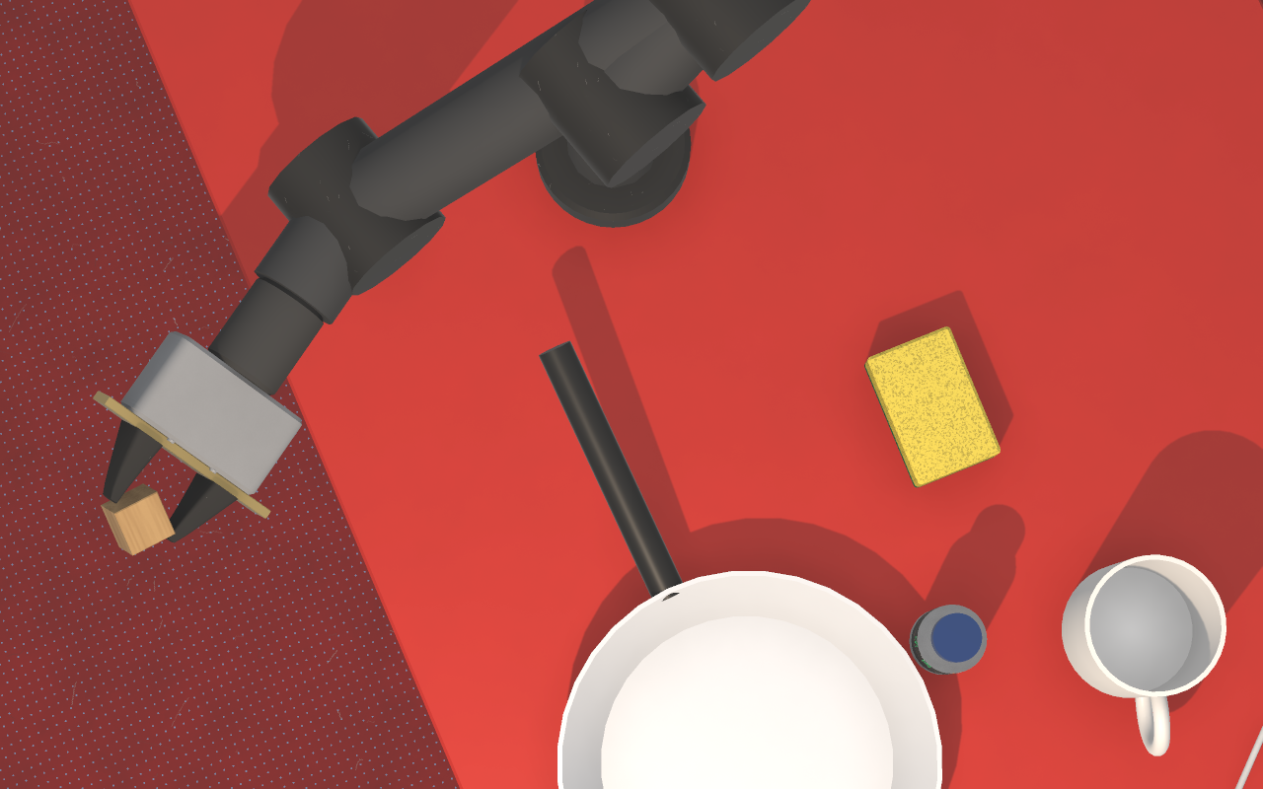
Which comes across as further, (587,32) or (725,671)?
(725,671)

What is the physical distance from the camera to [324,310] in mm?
1874

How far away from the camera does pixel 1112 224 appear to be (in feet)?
6.472

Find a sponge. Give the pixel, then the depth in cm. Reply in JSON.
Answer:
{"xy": [931, 406], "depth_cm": 192.9}

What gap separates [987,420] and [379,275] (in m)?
0.395

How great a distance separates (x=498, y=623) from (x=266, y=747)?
28.48 inches

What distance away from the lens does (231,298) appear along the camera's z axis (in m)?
2.654

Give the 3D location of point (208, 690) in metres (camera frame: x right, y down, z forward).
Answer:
(-0.364, 0.255, 2.618)

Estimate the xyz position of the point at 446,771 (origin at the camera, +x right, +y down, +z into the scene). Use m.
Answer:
(-0.159, 0.324, 2.611)

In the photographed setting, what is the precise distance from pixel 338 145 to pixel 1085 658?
0.558 m

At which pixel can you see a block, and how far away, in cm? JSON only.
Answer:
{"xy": [138, 520], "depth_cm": 185.3}

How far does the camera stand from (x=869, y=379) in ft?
6.427

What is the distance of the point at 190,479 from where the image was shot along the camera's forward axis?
2.637 metres

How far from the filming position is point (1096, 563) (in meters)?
1.949

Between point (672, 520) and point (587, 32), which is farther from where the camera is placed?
point (672, 520)

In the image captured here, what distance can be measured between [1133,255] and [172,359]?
0.621 metres

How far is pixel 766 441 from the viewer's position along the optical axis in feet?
6.421

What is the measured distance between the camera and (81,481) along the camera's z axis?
103.82 inches

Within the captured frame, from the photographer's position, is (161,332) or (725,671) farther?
(161,332)
